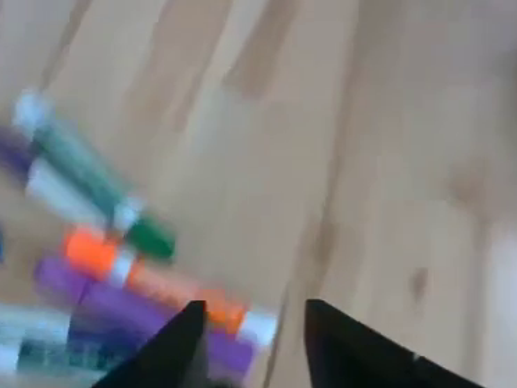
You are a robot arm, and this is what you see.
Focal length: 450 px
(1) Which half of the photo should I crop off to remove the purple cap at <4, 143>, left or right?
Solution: Left
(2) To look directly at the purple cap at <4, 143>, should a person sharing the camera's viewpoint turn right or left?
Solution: Left
